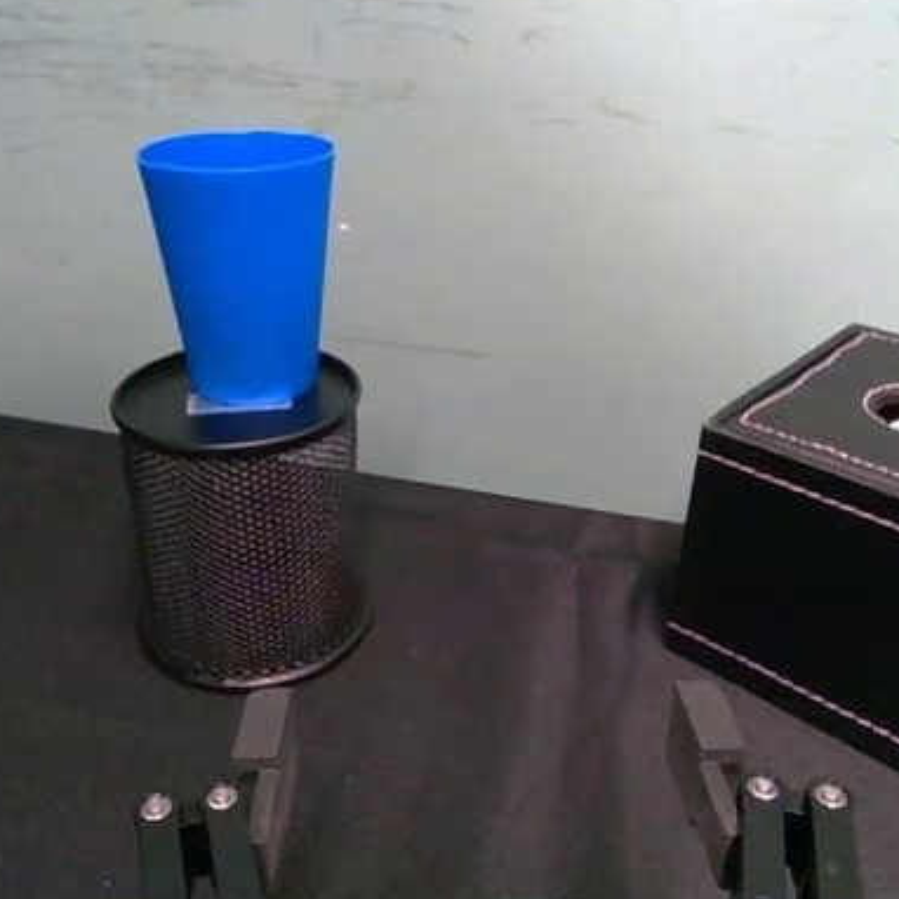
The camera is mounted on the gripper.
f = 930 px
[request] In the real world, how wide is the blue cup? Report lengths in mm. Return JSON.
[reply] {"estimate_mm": 50}
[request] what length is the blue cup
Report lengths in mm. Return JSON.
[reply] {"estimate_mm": 96}
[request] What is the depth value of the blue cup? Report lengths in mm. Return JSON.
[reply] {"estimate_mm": 272}
